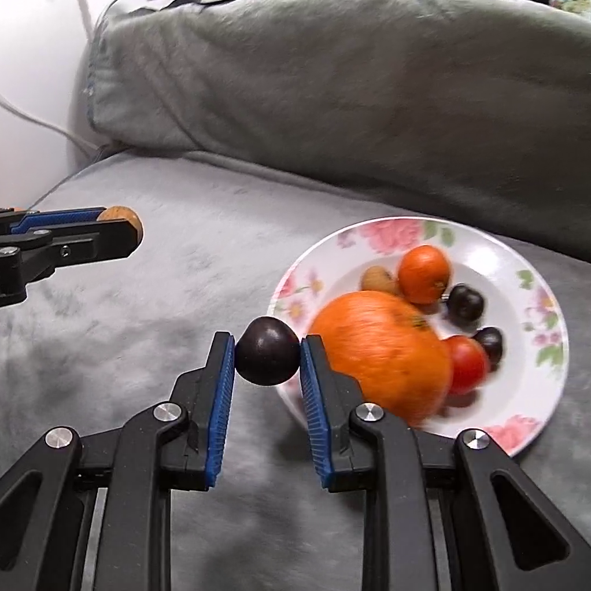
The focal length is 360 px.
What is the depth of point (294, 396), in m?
0.16
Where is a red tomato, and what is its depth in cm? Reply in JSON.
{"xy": [469, 363], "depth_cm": 15.1}
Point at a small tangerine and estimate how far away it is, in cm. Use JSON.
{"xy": [425, 265], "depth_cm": 20.1}
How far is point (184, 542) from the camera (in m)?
0.13
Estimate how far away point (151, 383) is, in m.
0.20
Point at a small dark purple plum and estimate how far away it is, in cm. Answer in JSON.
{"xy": [266, 351], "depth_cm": 11.9}
